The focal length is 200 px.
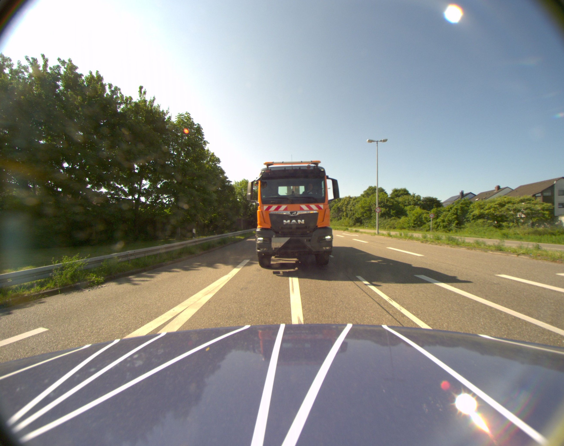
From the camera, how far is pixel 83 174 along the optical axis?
12350 mm

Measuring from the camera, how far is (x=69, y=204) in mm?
11988

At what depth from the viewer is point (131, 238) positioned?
16582mm

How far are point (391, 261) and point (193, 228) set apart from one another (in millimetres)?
23671

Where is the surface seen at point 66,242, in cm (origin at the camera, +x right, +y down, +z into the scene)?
(-1567, 123, 1436)

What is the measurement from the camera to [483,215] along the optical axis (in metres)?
26.3

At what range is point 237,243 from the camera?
1763 cm

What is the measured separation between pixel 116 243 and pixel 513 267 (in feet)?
73.9

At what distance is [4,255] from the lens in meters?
10.6

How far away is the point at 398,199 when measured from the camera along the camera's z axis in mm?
55802

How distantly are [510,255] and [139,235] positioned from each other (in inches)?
967

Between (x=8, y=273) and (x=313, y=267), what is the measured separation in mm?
10512

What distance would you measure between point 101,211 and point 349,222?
7274 cm

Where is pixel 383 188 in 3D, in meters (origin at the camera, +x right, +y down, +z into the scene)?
(28.59, -10.52, 56.32)

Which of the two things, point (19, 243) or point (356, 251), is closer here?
point (356, 251)

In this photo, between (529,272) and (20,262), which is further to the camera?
(20,262)

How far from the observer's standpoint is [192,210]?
53.6 feet

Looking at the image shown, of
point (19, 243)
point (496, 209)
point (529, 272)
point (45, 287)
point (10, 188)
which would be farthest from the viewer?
point (496, 209)

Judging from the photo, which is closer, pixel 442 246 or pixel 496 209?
pixel 442 246

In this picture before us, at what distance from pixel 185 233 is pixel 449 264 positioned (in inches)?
957

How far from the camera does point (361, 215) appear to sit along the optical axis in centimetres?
5650

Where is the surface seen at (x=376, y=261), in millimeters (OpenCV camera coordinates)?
(3866, 1501, 8151)

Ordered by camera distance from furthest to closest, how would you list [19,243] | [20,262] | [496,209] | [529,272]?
[496,209]
[19,243]
[20,262]
[529,272]
